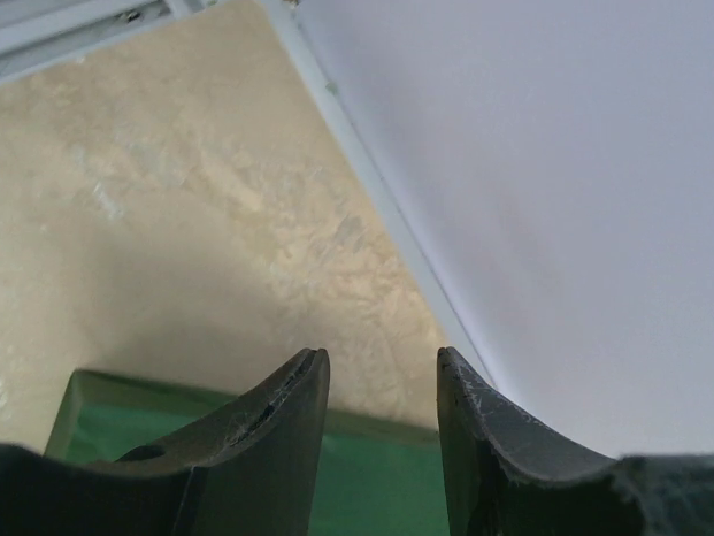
Along the camera's viewing axis, pixel (x=511, y=131) is 252 millimetres out.
Pixel (x=401, y=61) is at a depth of 284 millimetres.
Between pixel (x=30, y=100) and pixel (x=316, y=112), the lens is nearest to pixel (x=30, y=100).
The distance from the camera to pixel (x=357, y=24) is 295 millimetres.
The distance of pixel (x=511, y=131) from pixel (x=267, y=257) is about 156 millimetres.
In the real scene, pixel (x=316, y=112) and pixel (x=30, y=100) are separated by 147 millimetres, point to point.
